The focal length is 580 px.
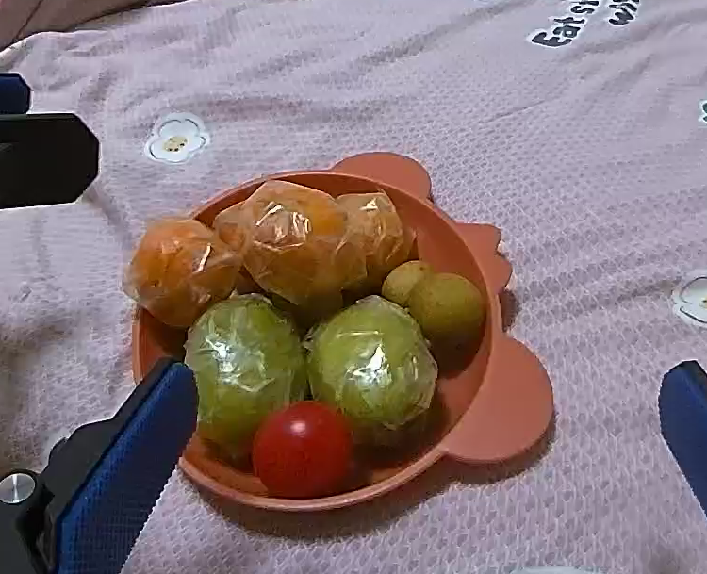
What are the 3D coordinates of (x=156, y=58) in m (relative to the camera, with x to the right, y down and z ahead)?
(-0.131, -0.142, 0.339)

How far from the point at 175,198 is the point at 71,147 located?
16.4cm

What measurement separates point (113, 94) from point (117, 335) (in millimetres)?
173

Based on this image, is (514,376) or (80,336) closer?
(514,376)

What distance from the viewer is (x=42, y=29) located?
1.224ft

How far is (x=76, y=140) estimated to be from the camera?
10.7 cm

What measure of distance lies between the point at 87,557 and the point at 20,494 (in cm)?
1.4

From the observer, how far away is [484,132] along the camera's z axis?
0.898 feet

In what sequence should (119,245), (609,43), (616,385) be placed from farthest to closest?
(609,43)
(119,245)
(616,385)

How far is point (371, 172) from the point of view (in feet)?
0.840

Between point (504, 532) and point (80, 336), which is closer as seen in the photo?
point (504, 532)

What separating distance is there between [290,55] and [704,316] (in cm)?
26.1

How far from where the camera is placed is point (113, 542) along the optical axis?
0.081 meters

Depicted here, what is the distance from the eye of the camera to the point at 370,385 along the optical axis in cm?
16.9

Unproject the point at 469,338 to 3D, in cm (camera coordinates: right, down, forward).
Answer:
(3.9, 1.8, 19.4)

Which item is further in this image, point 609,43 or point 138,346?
point 609,43

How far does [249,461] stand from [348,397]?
43mm

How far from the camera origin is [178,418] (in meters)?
0.112

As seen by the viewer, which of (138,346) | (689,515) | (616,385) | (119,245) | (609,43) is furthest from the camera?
(609,43)

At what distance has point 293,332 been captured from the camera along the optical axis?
196mm

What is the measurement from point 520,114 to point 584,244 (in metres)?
0.094

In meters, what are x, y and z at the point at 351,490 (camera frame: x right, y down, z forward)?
(-0.002, 0.062, 0.170)

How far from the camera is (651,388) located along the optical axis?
0.175m
